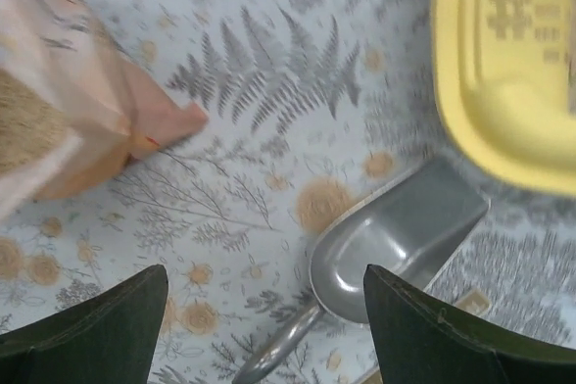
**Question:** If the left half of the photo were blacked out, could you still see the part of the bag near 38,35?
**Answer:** No.

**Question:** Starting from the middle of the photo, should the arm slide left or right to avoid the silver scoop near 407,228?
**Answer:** Left.

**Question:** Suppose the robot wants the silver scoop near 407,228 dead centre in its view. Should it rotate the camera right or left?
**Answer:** Right.

